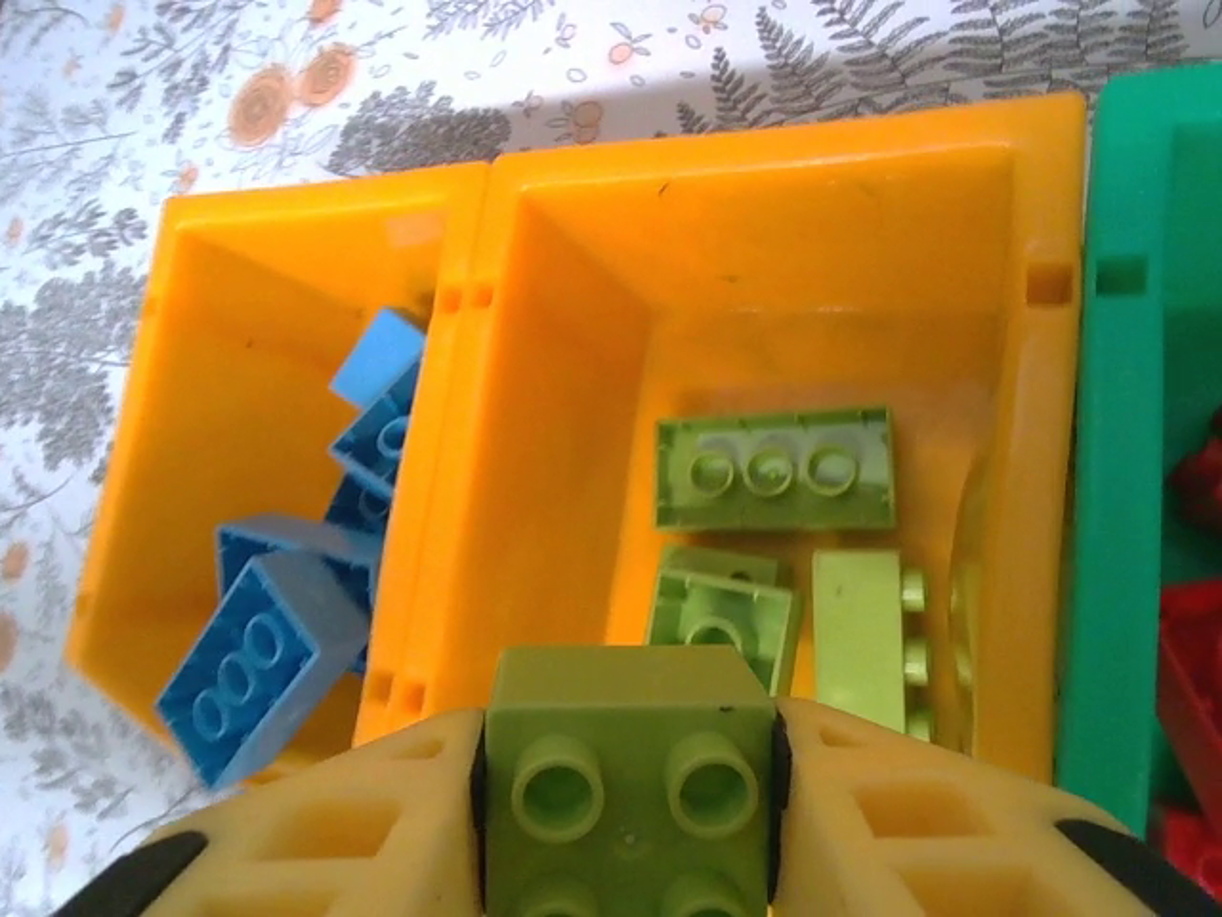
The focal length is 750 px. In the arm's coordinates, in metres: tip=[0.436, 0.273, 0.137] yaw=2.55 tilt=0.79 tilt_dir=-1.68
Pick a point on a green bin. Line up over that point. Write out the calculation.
Green bin: pixel (1127, 383)
Spot straight below the gripper: (626, 742)
Gap right in the image ≈ 0.067 m
Gap up in the image ≈ 0.049 m
Image right, in the arm's axes = (cos(yaw), sin(yaw)) = (cos(2.55), sin(2.55)) = (-0.830, 0.558)
Image up, in the arm's axes = (-sin(yaw), cos(yaw)) = (-0.558, -0.830)
Move = gap right * image right + gap up * image up = 0.067 * (-0.830, 0.558) + 0.049 * (-0.558, -0.830) = (-0.083, -0.003) m
Target = tip + move = (0.436, 0.273) + (-0.083, -0.003) = (0.353, 0.270) m
Length of the move = sqrt((-0.083)^2 + (-0.003)^2) = 0.083 m
Lined up before moving (within 0.02 m)? 0.083 >= 0.02, so no
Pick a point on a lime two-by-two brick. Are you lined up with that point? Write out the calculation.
Lime two-by-two brick: pixel (631, 761)
Spot straight below the gripper: (626, 742)
Gap right in the image ≈ 0.006 m
Gap up in the image ≈ 0.000 m
Image right, in the arm's axes = (cos(yaw), sin(yaw)) = (cos(2.55), sin(2.55)) = (-0.830, 0.558)
Image up, in the arm's axes = (-sin(yaw), cos(yaw)) = (-0.558, -0.830)
Move = gap right * image right + gap up * image up = 0.006 * (-0.830, 0.558) + 0.000 * (-0.558, -0.830) = (-0.005, 0.003) m
Target = tip + move = (0.436, 0.273) + (-0.005, 0.003) = (0.431, 0.276) m
Length of the move = sqrt((-0.005)^2 + 0.003^2) = 0.006 m
Lined up (within 0.02 m)? 0.006 < 0.02, so yes
